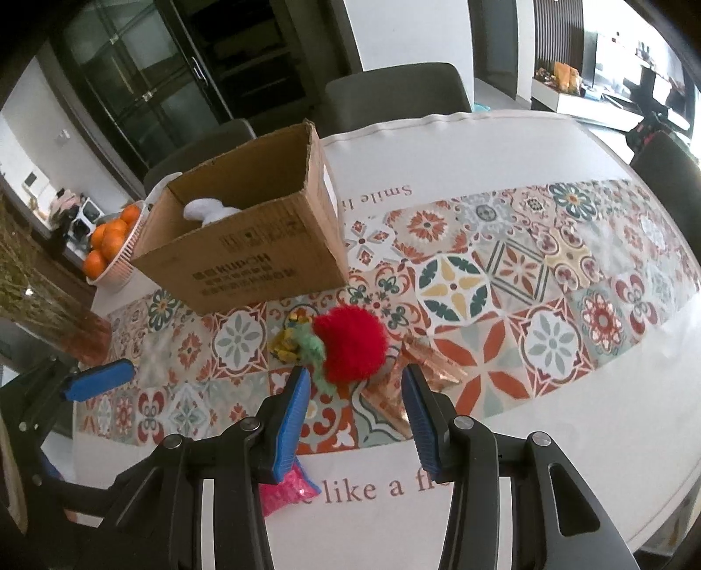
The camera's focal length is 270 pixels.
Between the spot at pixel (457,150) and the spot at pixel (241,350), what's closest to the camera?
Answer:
The spot at pixel (241,350)
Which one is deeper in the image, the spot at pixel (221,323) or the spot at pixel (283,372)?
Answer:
The spot at pixel (221,323)
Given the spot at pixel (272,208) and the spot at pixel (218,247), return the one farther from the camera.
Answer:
The spot at pixel (218,247)
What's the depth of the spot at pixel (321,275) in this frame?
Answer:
Approximately 29.7 cm
